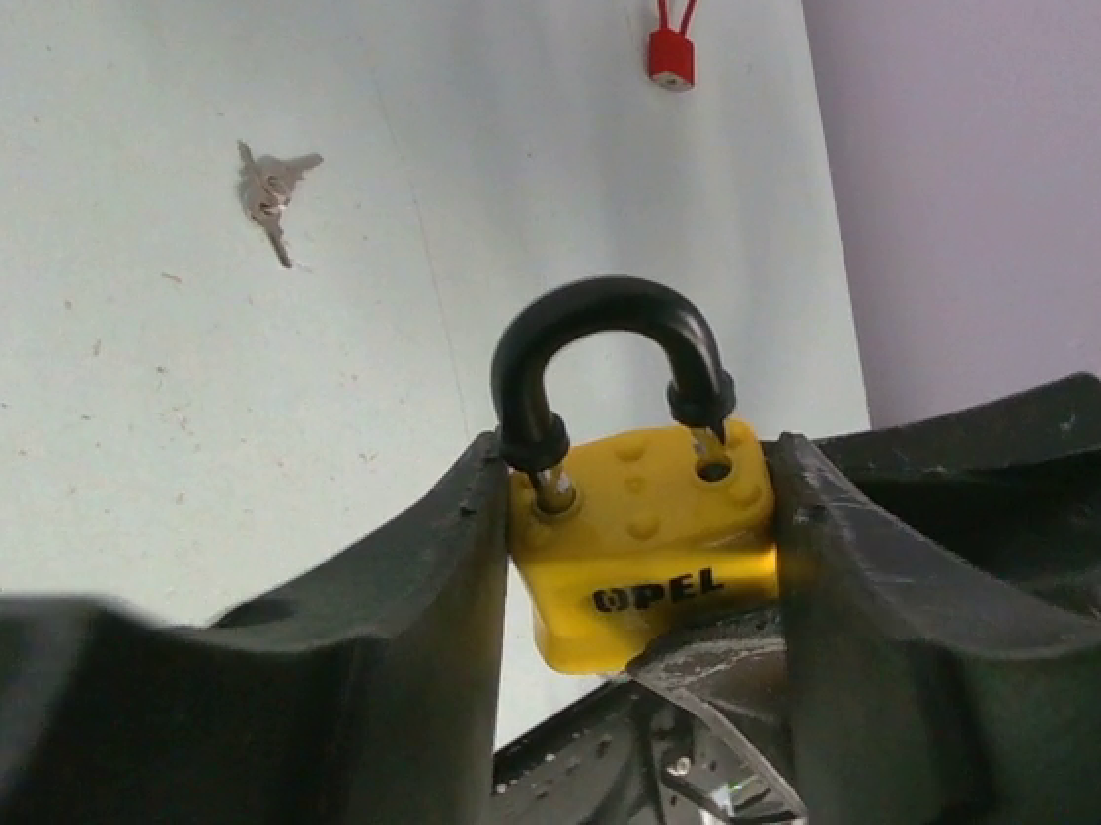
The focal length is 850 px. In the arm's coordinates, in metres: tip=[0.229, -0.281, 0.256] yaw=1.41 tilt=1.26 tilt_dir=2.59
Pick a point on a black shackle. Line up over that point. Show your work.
Black shackle: at (608, 302)
Going straight down, the gripper lands at: (656, 460)
Error right in the image ≈ -0.035 m
Error up in the image ≈ 0.018 m
Image right, in the arm's axes = (cos(yaw), sin(yaw)) = (cos(1.41), sin(1.41)) = (0.160, 0.987)
Image up, in the arm's axes = (-sin(yaw), cos(yaw)) = (-0.987, 0.160)
Move = error right × image right + error up × image up = -0.035 × (0.160, 0.987) + 0.018 × (-0.987, 0.160) = (-0.023, -0.032) m
Target = tip + move = (0.229, -0.281) + (-0.023, -0.032) = (0.206, -0.313) m
Distance to move = √((-0.023)² + (-0.032)²) = 0.039 m
Lined up already (within 0.02 m)? 0.039 ≥ 0.02, so no
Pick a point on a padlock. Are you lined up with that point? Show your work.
Padlock: at (638, 508)
Going straight down, the gripper lands at: (656, 460)
Error right in the image ≈ -0.012 m
Error up in the image ≈ -0.008 m
Image right, in the arm's axes = (cos(yaw), sin(yaw)) = (cos(1.41), sin(1.41)) = (0.160, 0.987)
Image up, in the arm's axes = (-sin(yaw), cos(yaw)) = (-0.987, 0.160)
Move = error right × image right + error up × image up = -0.012 × (0.160, 0.987) + (-0.008) × (-0.987, 0.160) = (0.006, -0.013) m
Target = tip + move = (0.229, -0.281) + (0.006, -0.013) = (0.235, -0.294) m
Distance to move = √(0.006² + (-0.013)²) = 0.014 m
Lined up (within 0.02 m)? 0.014 < 0.02, so yes
